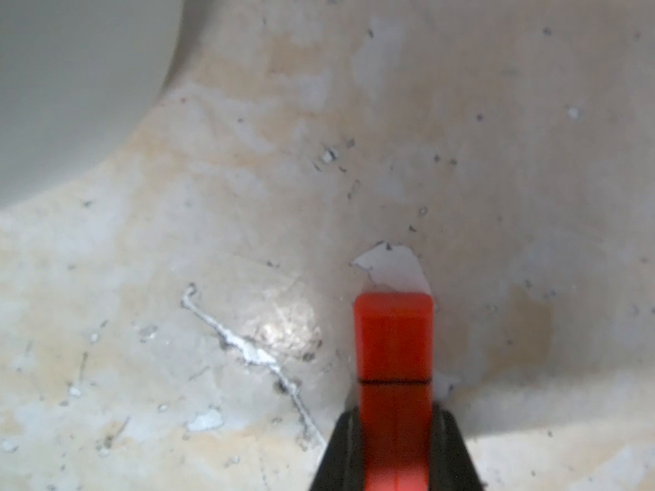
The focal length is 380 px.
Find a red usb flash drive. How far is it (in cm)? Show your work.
Position in the image: (394, 346)
Opposite edges: (359, 401), (432, 401)
Size in pixels = 432 - 359 = 73 px
Physical size: about 1.6 cm
Depth = focal length * physical size / size in pixels = 380 * 1.6 / 73 = 8.3 cm
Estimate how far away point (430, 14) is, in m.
0.068
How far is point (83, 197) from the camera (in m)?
0.078
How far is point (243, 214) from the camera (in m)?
0.079
